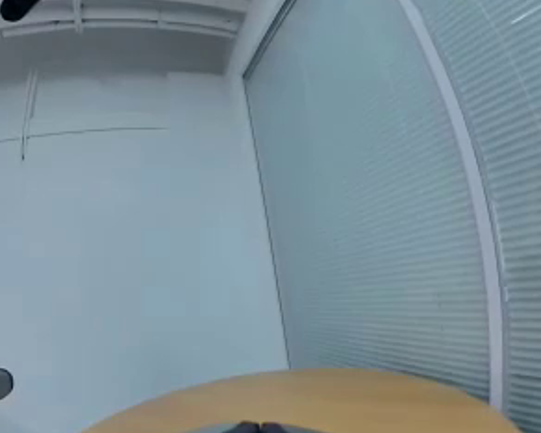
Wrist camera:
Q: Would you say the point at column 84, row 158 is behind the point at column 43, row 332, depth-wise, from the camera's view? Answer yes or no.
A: yes
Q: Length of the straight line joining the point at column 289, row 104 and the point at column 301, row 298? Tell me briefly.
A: I get 94 cm.
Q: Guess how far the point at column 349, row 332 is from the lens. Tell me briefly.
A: It's about 99 cm away.
